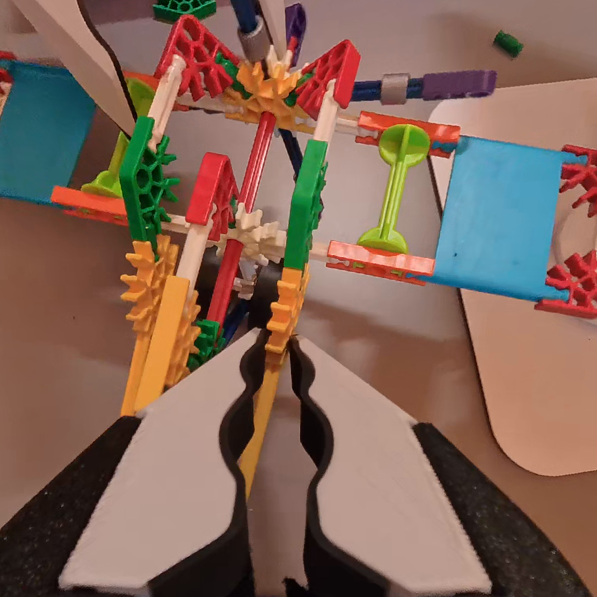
From this vantage point, how far off is pixel (90, 299)? 234 mm
distance from camera to pixel (165, 469)? 76 mm
What's the z-distance of pixel (104, 291) from the camera? 236 mm
Which one's further back, pixel (101, 555) or the toy plane at (257, 178)? the toy plane at (257, 178)
